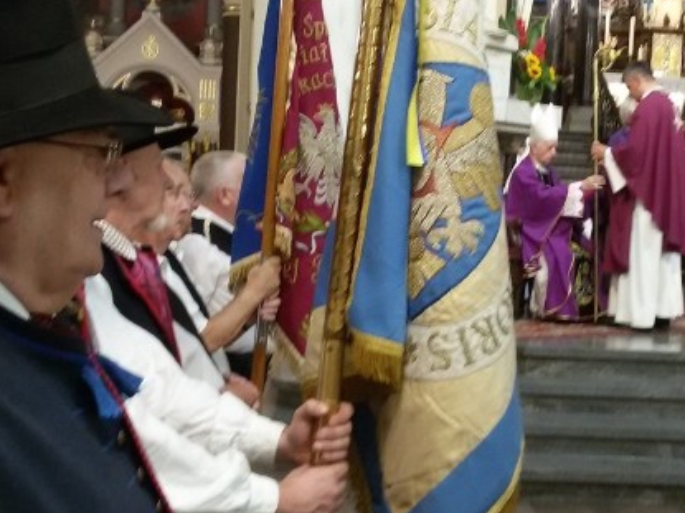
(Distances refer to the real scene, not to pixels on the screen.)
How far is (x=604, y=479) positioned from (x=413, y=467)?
2.87 m

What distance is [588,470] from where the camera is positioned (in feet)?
15.7

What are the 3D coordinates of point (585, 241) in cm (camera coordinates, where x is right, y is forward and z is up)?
(172, 738, 11)

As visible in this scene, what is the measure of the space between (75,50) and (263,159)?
1.54 m

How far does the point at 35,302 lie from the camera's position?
121 centimetres

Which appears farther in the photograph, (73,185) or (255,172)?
(255,172)

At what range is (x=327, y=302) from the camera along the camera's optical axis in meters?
2.11

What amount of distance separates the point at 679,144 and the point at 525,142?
1.34 meters

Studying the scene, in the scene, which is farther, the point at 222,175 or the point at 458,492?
the point at 222,175

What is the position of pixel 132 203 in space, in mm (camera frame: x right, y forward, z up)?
(-463, 2401, 117)

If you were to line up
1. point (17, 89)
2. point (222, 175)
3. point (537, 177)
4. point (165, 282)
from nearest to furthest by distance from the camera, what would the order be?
point (17, 89)
point (165, 282)
point (222, 175)
point (537, 177)

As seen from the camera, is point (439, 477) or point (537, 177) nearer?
point (439, 477)

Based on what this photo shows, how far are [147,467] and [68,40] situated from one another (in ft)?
1.72

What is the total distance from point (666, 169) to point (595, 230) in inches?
29.3

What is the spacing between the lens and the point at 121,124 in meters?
1.17

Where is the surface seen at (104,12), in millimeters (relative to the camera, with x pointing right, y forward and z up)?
(-4052, 18584, 4194)

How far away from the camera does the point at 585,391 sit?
17.5 feet

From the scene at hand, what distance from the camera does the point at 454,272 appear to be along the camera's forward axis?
7.03 feet

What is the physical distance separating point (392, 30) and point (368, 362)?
657 millimetres

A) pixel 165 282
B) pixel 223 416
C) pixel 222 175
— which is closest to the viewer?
pixel 223 416

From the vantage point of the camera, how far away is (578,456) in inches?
197

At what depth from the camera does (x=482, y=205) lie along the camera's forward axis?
2.18 m

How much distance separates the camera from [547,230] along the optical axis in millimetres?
7200
